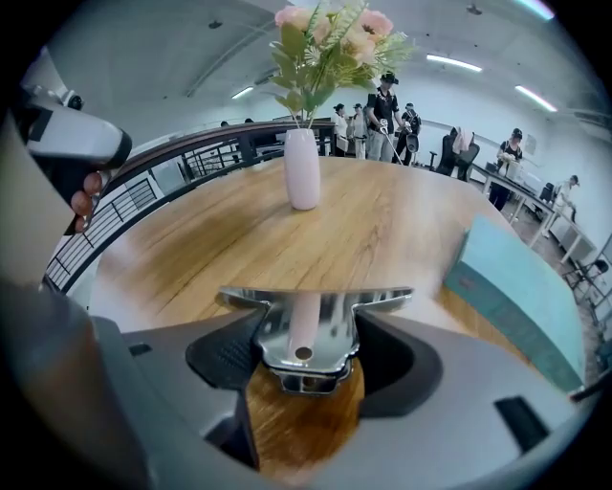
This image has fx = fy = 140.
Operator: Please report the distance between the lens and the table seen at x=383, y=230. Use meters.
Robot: 0.190 m
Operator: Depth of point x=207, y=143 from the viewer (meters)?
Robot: 0.541 m
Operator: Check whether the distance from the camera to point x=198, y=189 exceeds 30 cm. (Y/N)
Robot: Y
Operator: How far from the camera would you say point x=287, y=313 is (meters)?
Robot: 0.089 m
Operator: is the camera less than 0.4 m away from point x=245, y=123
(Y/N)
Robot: N
